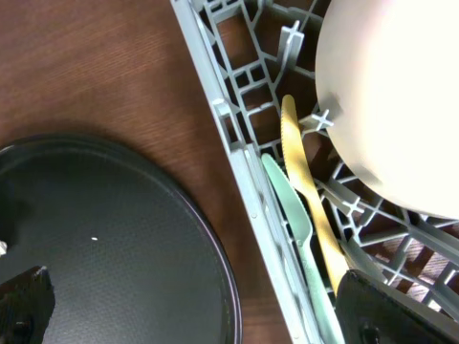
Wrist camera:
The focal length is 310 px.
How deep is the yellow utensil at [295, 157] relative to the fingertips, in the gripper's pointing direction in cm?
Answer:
About 15.8cm
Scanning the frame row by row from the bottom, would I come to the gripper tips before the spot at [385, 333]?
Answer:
No
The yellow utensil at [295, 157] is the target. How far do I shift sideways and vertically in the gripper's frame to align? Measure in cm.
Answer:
Right: 7.8cm / down: 2.1cm
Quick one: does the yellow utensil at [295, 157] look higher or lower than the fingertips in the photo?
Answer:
Higher
